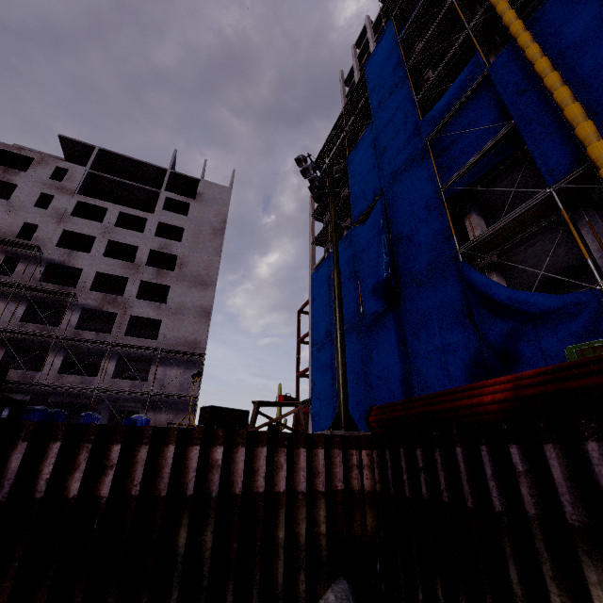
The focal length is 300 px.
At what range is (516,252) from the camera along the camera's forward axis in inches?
529

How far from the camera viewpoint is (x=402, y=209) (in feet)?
60.3

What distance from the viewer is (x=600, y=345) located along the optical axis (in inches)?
247

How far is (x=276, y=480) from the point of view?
6883 mm

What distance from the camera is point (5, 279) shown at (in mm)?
26688

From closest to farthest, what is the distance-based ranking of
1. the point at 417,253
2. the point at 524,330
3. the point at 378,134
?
the point at 524,330
the point at 417,253
the point at 378,134

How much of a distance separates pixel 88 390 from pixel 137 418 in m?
5.89

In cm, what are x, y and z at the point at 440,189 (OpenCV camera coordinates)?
(729, -586, 1581)

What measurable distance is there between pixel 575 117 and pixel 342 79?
171ft

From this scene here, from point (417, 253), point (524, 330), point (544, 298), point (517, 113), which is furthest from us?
point (417, 253)

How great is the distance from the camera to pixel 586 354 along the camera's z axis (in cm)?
643

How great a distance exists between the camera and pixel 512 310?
1084 cm

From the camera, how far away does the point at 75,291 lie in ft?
93.6

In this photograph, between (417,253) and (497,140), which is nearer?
(497,140)

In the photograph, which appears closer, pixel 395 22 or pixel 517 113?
pixel 517 113

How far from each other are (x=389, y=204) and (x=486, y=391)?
16.8 metres

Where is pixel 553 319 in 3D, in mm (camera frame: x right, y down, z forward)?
(8085, 589, 9672)

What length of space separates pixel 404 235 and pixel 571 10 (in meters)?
10.3

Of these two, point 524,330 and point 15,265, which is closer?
point 524,330

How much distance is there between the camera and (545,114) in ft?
37.2

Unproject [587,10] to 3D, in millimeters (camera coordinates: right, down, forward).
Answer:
(10085, -10251, 10633)

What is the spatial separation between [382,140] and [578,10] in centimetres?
1210

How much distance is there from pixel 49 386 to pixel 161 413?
8.61 metres
